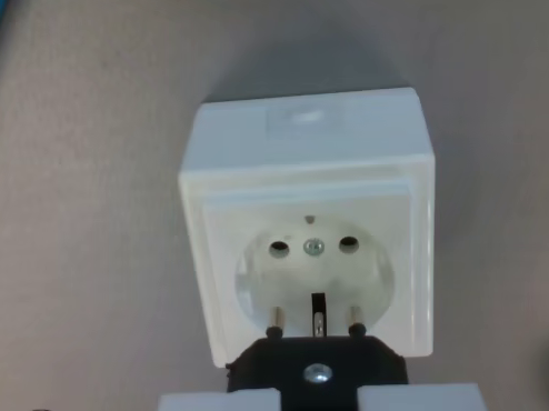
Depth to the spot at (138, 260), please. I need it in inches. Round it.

Somewhere near 9 in.

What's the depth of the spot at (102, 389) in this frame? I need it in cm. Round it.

That's 26 cm.

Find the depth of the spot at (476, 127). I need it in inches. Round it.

Roughly 8 in from the viewpoint.

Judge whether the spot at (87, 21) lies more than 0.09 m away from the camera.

yes

